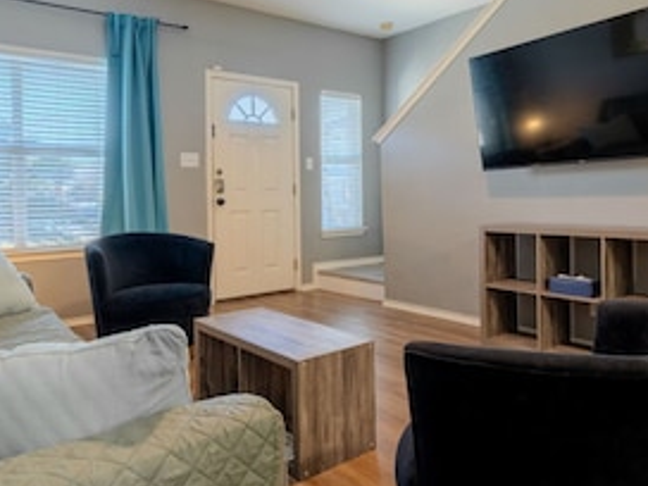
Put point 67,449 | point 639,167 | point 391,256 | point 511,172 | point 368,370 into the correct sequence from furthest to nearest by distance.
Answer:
point 391,256 > point 511,172 > point 639,167 > point 368,370 > point 67,449

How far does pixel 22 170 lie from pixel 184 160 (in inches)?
49.0

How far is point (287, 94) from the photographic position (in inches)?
202

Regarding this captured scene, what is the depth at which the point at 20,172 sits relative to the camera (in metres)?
3.72

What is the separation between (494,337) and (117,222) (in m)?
2.77

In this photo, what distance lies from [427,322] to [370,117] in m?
2.73

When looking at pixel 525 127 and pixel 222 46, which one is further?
pixel 222 46

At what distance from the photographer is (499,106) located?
348cm

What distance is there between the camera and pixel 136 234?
3.29 meters

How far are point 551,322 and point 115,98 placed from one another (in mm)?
3338

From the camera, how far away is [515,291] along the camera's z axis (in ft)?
11.4

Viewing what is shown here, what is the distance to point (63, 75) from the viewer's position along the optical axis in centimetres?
383

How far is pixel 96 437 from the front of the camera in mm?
819

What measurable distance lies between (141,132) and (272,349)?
8.85 ft

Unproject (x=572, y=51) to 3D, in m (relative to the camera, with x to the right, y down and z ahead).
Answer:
(1.35, -1.07, 3.06)

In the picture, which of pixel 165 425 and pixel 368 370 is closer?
pixel 165 425

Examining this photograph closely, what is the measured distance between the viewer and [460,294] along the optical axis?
4057 mm

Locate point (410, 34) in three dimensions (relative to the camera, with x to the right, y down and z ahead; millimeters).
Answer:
(873, -2220, 5682)

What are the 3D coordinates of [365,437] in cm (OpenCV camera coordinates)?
(14, 72, 214)

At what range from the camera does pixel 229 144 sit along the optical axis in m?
4.76

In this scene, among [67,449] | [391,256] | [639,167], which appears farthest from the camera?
[391,256]

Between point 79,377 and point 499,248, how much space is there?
3197 millimetres

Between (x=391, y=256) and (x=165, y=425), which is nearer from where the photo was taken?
(x=165, y=425)
